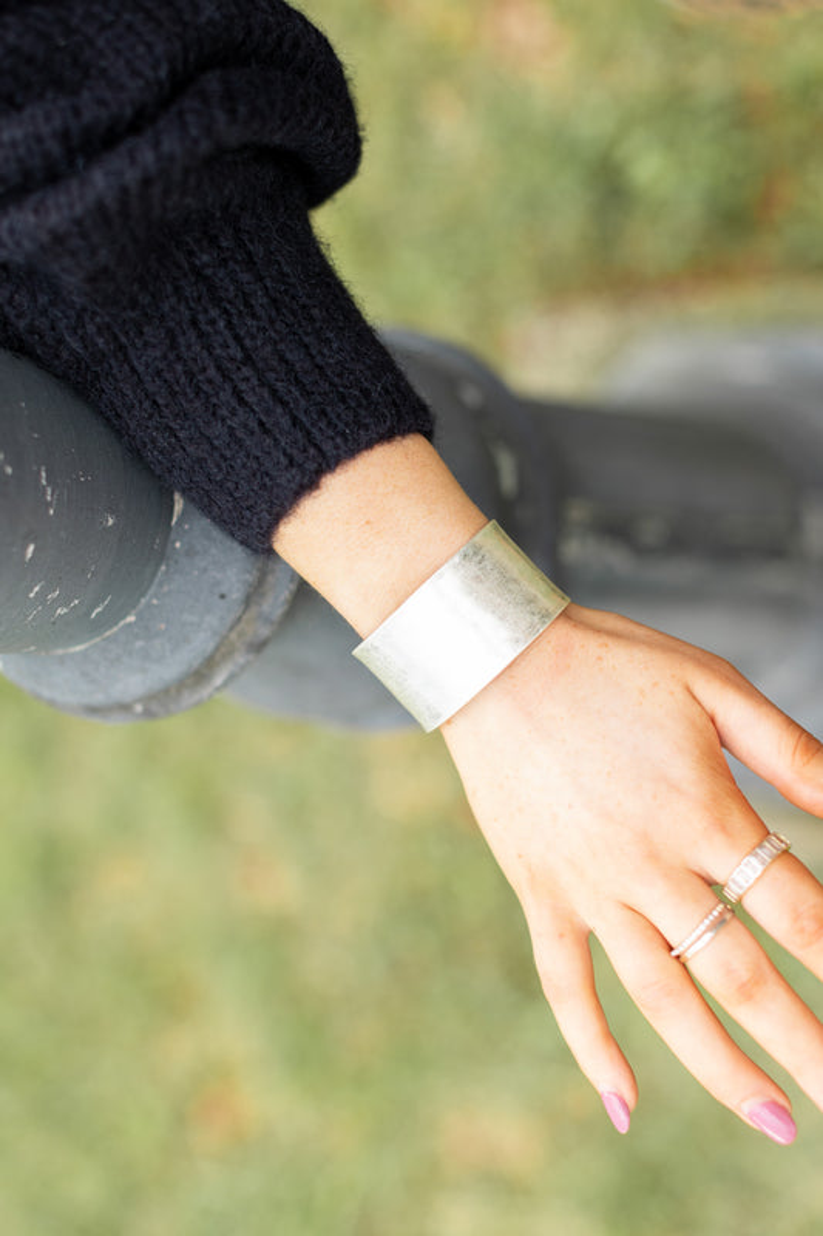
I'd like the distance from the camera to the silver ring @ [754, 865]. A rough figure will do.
0.46m, roughly.
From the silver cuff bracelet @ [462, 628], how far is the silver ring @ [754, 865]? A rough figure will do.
I'd say 0.11m.
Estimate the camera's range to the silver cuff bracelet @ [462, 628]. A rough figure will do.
The depth is 0.46m.
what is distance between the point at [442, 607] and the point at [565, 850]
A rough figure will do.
It's about 0.08m.
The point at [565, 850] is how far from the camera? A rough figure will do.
Roughly 0.46m from the viewpoint.
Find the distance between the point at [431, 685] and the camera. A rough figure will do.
Looks like 0.47m.
